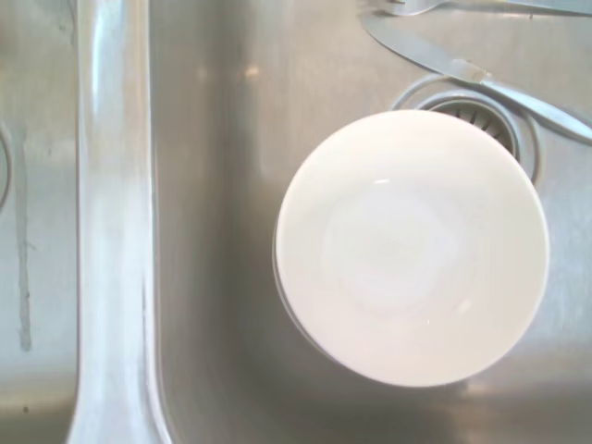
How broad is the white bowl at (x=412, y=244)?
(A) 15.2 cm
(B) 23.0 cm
A
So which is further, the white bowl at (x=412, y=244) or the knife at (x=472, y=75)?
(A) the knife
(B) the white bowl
A
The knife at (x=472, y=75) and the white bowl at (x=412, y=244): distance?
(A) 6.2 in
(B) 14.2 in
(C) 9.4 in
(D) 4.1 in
A
